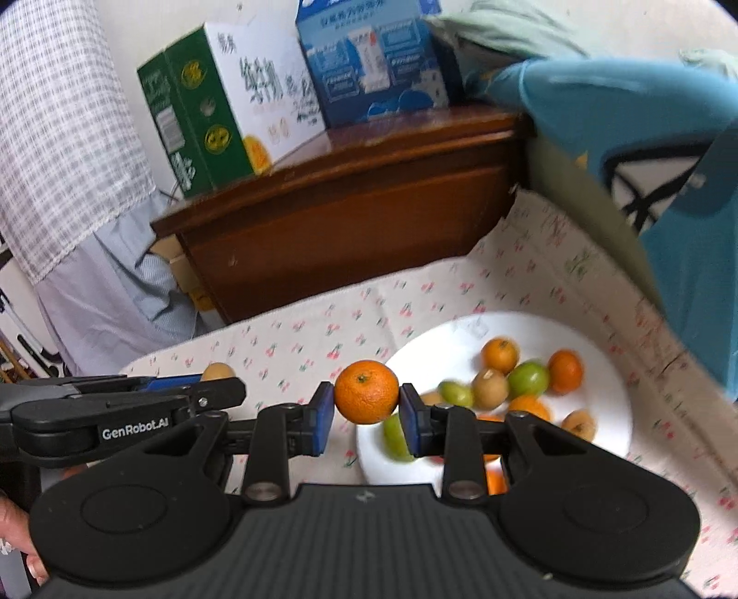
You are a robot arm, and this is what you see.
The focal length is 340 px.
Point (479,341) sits 29 centimeters from the camera.
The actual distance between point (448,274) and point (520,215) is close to 11 centimeters.
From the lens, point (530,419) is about 8 centimeters away.
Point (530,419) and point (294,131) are 50 centimeters apart.
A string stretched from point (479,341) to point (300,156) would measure 29 centimeters.
